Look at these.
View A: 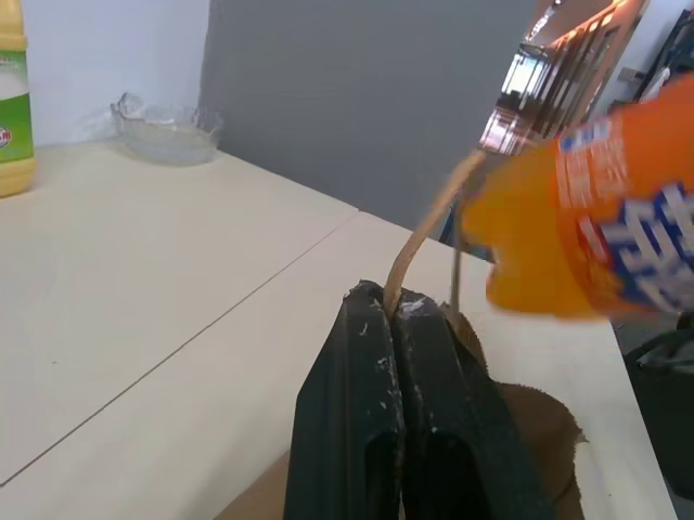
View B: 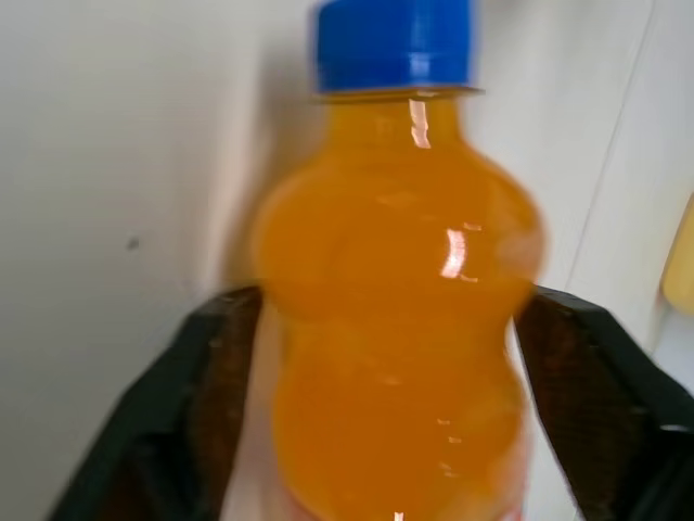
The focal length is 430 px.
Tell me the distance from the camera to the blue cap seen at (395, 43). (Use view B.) 6.8 centimeters
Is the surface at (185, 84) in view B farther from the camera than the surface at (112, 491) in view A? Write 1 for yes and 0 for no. 0
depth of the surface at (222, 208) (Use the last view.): 9.6 centimeters
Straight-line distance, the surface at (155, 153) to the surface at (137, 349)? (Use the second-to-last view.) 40.3 centimeters
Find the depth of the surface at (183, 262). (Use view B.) 9.3 centimeters
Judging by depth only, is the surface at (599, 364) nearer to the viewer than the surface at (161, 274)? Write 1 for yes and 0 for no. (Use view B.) 1
